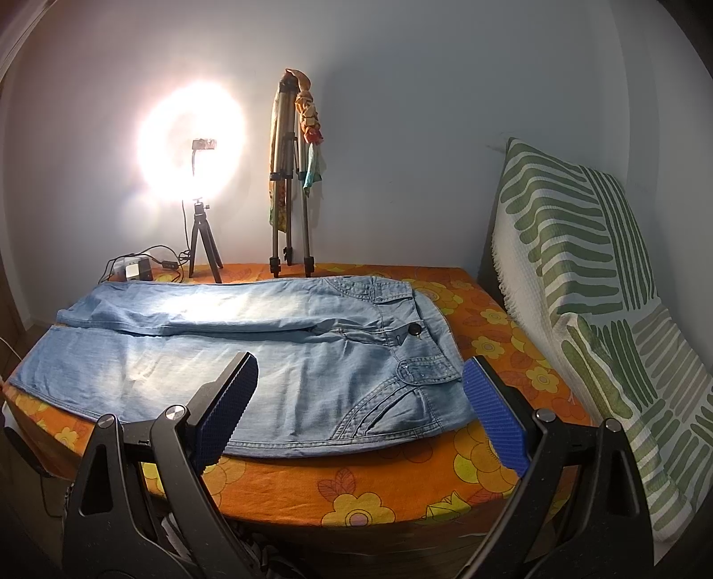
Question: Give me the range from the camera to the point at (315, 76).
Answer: 488 millimetres

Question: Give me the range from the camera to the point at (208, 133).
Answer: 515 millimetres

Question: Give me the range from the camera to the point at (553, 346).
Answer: 410 millimetres

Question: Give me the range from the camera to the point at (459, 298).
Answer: 583 millimetres

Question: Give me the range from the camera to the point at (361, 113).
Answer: 549 millimetres

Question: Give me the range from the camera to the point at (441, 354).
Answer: 338 millimetres

